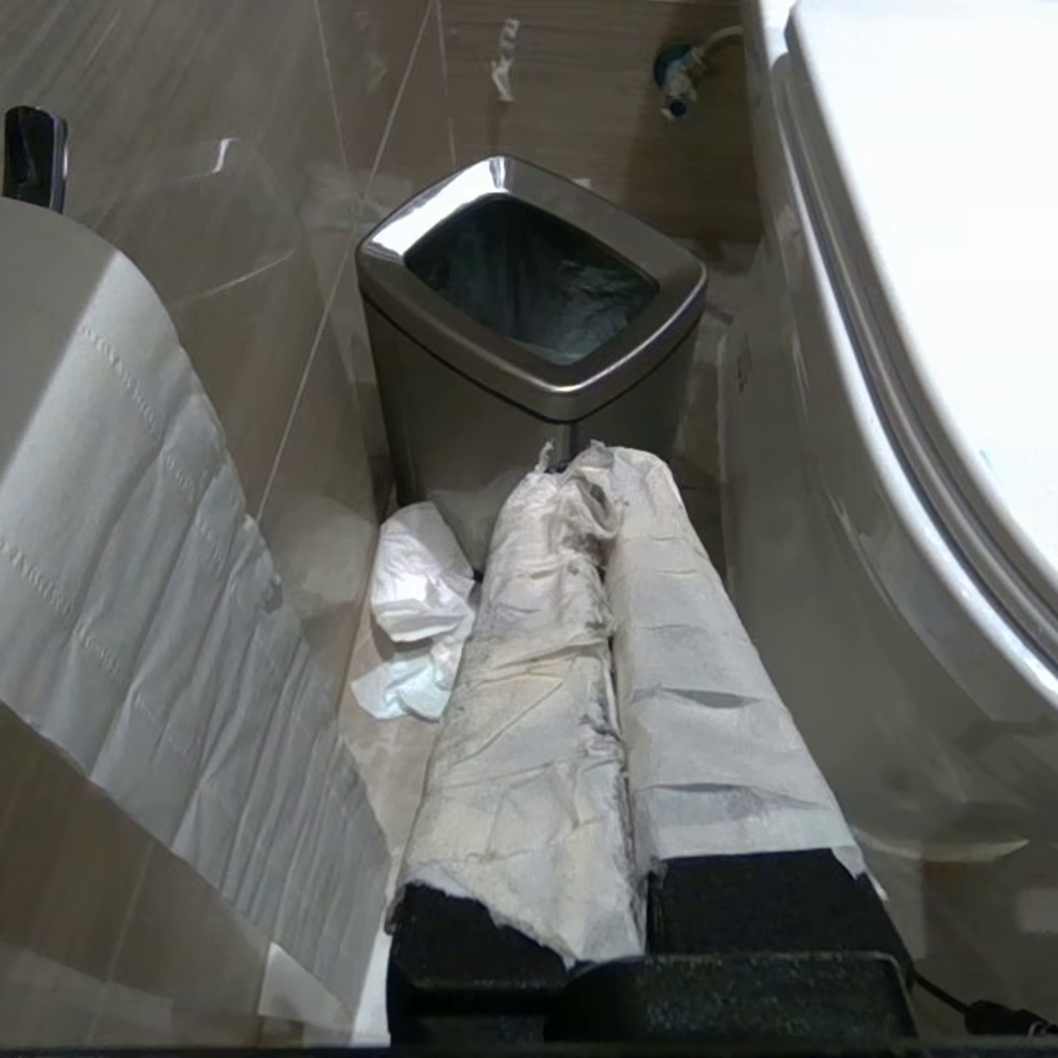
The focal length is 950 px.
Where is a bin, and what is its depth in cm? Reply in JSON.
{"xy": [532, 296], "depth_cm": 78.0}
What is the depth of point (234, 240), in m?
0.493
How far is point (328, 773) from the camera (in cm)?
43.7
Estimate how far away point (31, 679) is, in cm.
18.9
